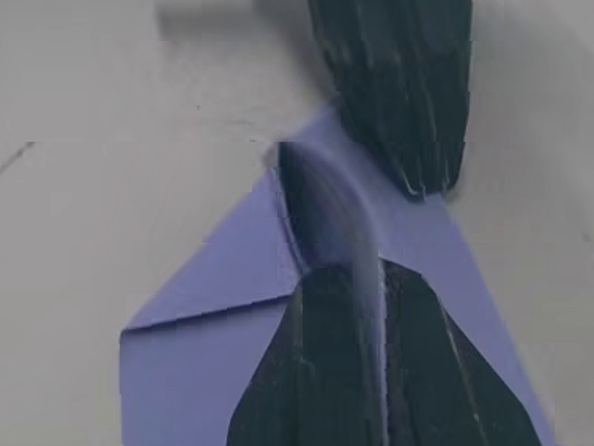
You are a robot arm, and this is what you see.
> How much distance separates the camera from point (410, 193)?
139 mm
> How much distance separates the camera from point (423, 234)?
134 mm
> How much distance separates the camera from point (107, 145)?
148 mm
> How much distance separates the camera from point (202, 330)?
113 mm
